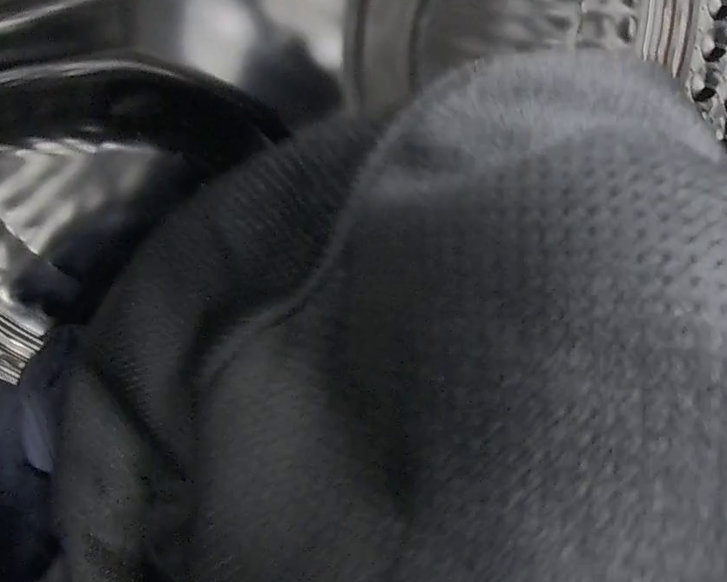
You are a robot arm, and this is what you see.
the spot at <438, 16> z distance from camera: 23.4 cm
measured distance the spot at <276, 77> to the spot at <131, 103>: 7.1 cm
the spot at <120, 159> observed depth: 24.9 cm
